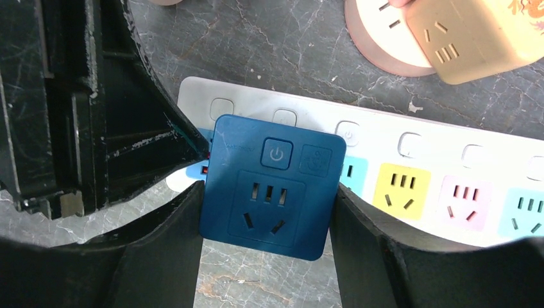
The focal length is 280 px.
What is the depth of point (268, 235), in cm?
12.4
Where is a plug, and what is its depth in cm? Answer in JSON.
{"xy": [274, 170], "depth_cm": 12.2}
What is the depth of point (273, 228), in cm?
12.4
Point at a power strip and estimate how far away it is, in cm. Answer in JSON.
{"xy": [435, 171], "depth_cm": 17.9}
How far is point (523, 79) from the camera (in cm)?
20.2
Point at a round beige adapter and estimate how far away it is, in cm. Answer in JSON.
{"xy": [382, 36], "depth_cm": 17.6}
